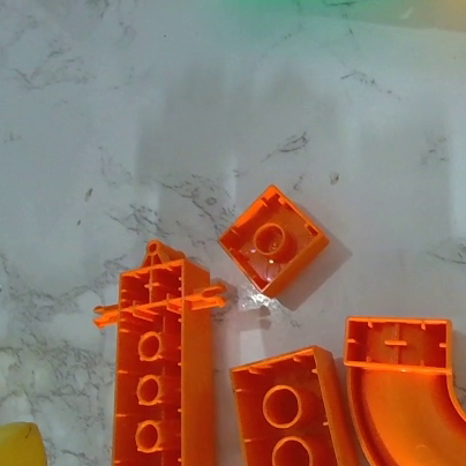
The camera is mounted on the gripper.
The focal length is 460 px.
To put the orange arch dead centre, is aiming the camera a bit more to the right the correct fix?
Yes.

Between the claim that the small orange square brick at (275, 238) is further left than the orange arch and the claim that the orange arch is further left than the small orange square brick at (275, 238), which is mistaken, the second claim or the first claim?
The second claim.

